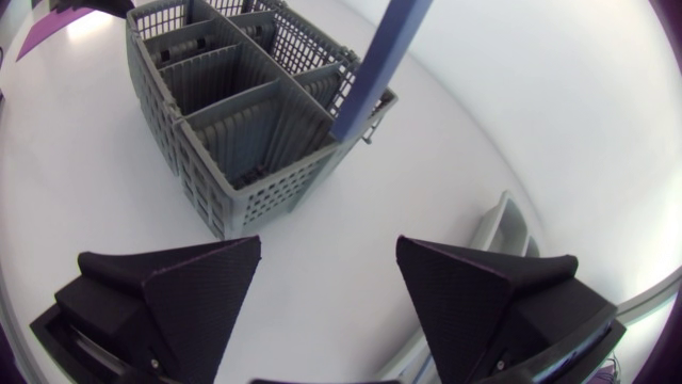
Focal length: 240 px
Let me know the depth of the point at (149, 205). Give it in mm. 175 mm
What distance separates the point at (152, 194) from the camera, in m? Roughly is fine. 0.18 m
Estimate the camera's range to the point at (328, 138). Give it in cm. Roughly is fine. 15 cm
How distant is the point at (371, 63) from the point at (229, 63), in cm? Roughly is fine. 12 cm
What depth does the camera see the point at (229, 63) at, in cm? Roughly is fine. 16 cm
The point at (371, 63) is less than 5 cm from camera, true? No
